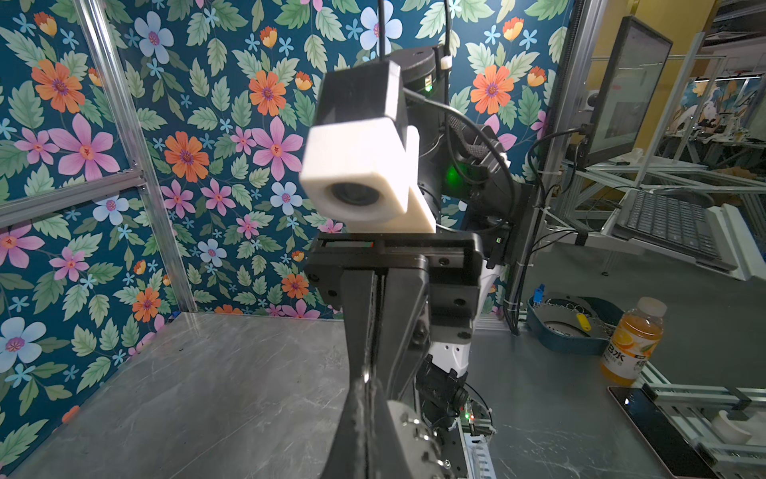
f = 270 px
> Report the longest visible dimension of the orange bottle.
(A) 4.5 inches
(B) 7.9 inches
B
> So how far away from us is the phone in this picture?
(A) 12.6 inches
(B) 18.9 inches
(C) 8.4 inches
B
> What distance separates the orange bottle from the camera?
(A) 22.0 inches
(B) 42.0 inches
A
